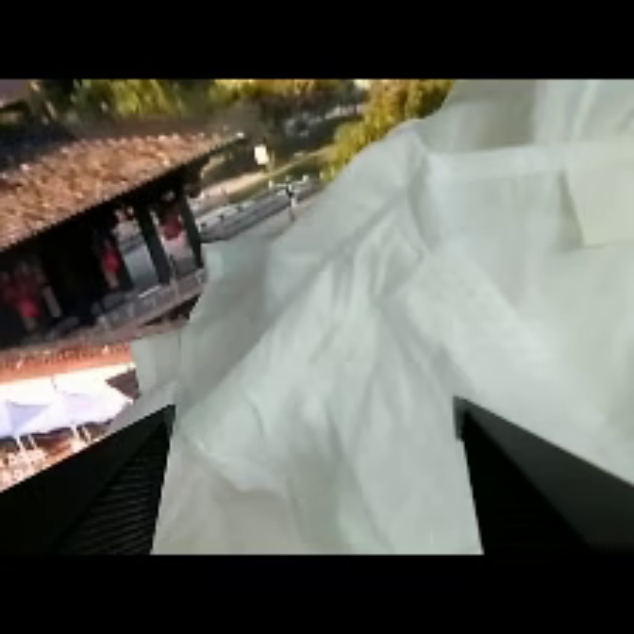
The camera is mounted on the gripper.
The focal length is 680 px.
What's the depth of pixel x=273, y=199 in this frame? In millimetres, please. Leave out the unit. 289
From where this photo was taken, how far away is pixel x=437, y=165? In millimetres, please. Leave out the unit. 265
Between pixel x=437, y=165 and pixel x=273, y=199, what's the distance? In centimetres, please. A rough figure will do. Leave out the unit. 7
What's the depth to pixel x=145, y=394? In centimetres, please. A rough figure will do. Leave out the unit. 30
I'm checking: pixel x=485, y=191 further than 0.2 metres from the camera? Yes
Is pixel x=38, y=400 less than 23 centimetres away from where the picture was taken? No
